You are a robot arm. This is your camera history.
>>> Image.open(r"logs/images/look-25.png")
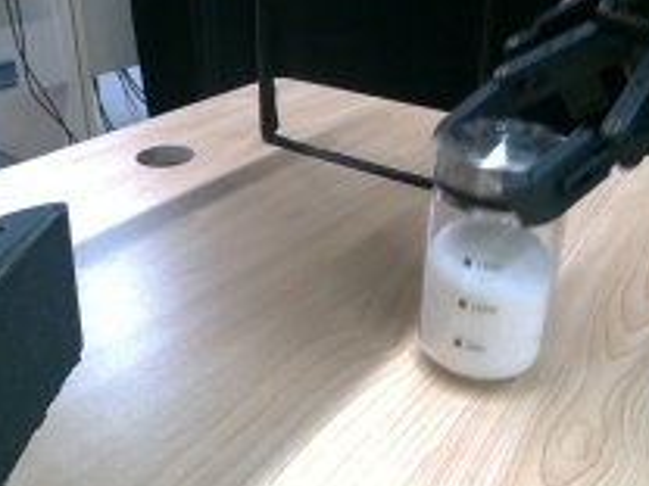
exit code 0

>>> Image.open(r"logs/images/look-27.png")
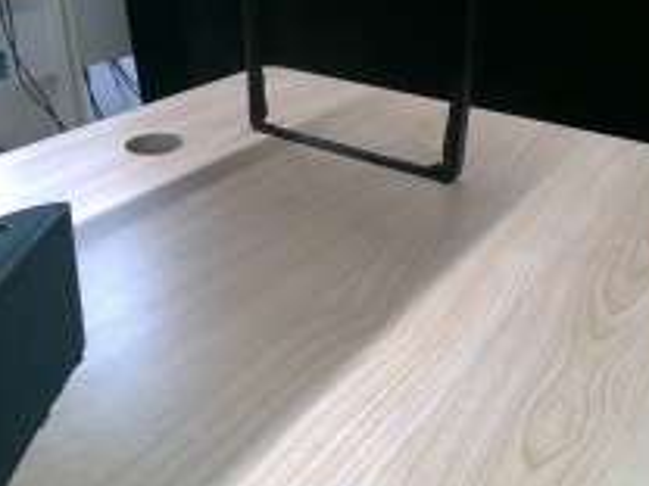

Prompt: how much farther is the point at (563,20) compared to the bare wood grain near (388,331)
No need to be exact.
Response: Approximately 29 in

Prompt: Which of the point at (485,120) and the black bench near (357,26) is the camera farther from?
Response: The black bench near (357,26)

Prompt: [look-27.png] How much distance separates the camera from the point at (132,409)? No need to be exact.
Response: Approximately 14 in

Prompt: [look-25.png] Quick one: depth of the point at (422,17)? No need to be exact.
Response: Approximately 56 in

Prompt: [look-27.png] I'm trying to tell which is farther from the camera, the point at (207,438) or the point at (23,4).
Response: The point at (23,4)

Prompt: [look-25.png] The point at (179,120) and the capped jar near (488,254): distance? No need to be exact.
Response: Approximately 21 in

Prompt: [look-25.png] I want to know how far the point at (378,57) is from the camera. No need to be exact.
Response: Approximately 60 in

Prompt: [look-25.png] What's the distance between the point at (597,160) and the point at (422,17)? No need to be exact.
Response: Approximately 47 in

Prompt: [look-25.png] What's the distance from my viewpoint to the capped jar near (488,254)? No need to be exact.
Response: Approximately 13 in

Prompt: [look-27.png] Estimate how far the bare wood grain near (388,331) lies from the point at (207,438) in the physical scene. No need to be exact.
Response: Approximately 5 in

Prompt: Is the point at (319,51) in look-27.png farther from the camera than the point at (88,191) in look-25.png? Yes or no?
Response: Yes

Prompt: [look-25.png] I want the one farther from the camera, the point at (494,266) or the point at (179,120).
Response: The point at (179,120)

